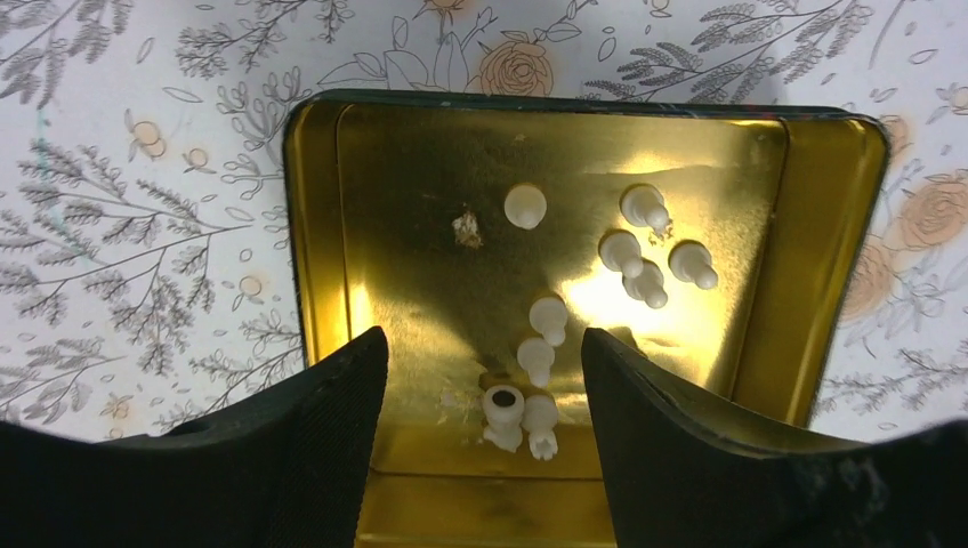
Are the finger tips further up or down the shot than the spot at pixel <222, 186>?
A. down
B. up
A.
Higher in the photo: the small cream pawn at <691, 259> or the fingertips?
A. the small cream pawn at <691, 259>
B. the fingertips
A.
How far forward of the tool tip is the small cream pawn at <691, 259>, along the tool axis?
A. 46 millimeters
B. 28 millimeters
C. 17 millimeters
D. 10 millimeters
A.
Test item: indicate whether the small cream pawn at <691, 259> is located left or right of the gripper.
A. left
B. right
B.
